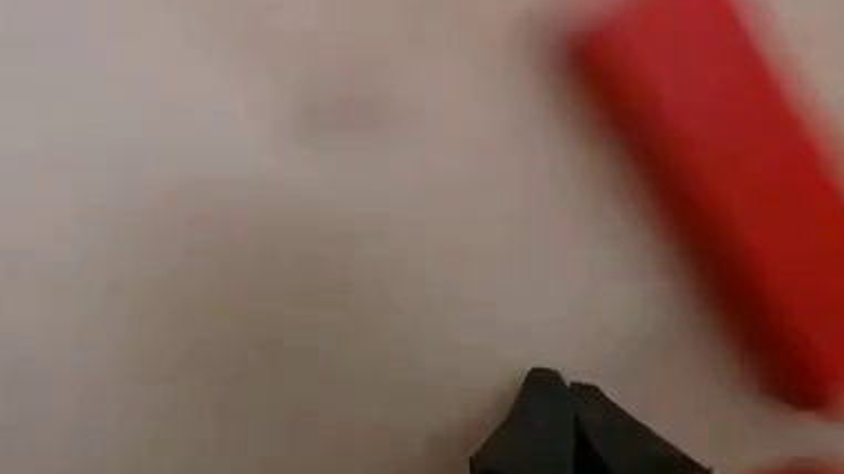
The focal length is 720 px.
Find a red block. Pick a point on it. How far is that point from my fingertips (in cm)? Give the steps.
Where the fingertips would meet: at (568, 421), depth ≈ 11.0 cm
Red block: at (676, 69), depth ≈ 9.8 cm
Ahead = object depth − fingertip depth = 9.8 − 11.0 = -1.2 cm
Right of the fingertips ≈ 1.4 cm
Down from the fingertips ≈ -5.0 cm
Straight-line distance = √(ahead² + right² + down²) = √((-1.2)² + 1.4² + (-5.0)²) = 5.3 cm
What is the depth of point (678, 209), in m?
0.104
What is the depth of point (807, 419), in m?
0.120
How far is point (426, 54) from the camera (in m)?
0.094
